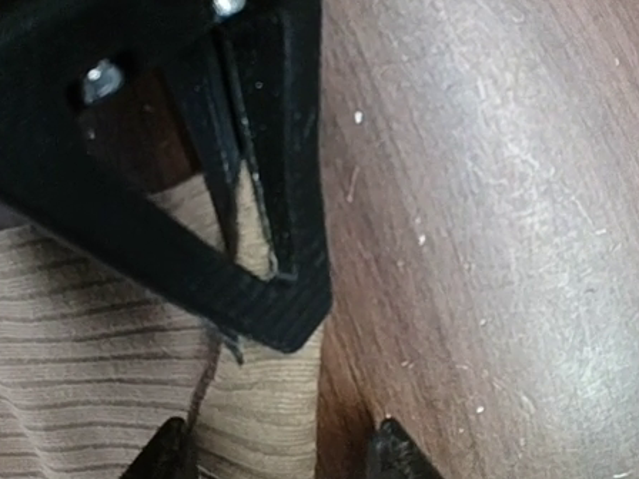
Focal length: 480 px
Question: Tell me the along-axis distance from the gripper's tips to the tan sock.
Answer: 1.8 centimeters

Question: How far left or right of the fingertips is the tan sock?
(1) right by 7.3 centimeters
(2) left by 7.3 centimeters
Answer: (2) left by 7.3 centimeters

